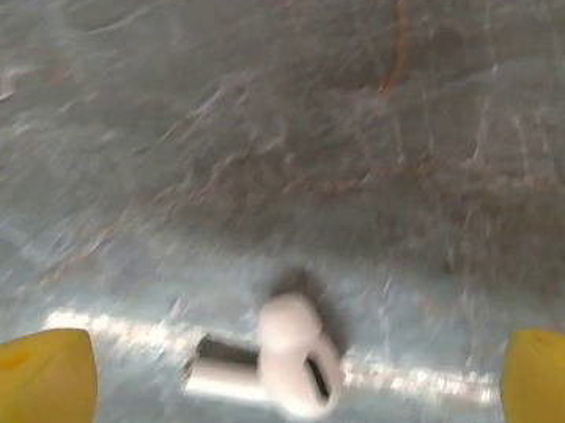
Input: Estimate the left/right move needed to align the gripper with the earbud at (285, 359). I need it in centimetres. Answer in JSON. Count right as positive.
Output: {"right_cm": -0.2}
Input: The earbud at (285, 359) is how far from the camera in centimetres? Answer in JSON.
Output: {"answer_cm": 11.4}
Input: quick one: wrist camera frame, up or down for the fingers to point at the earbud at (285, 359)
Answer in JSON.
Output: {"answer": "down"}
